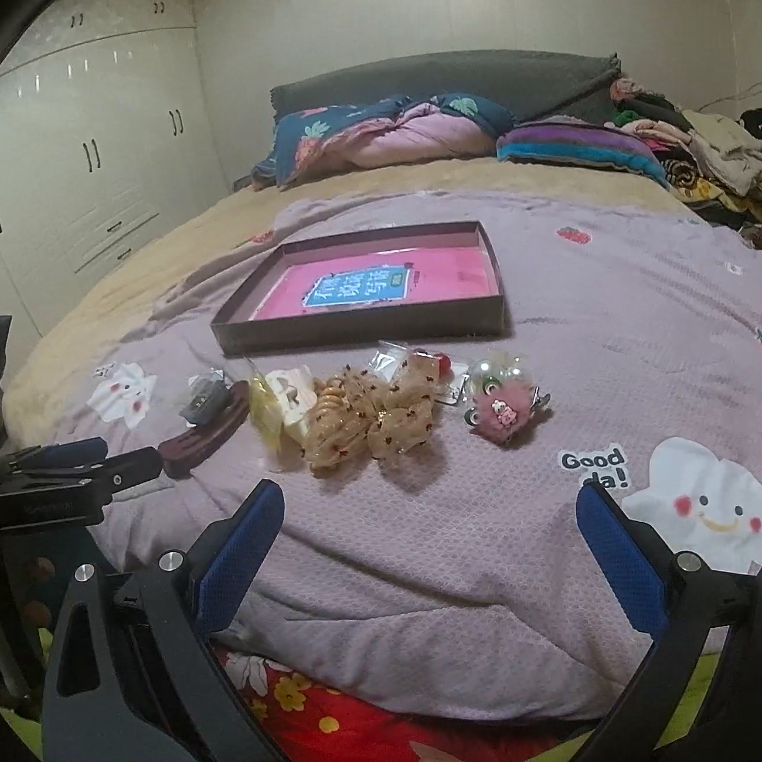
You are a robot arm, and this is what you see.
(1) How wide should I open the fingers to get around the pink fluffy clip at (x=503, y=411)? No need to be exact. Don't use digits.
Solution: four centimetres
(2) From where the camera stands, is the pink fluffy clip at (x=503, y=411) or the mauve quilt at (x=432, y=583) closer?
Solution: the mauve quilt
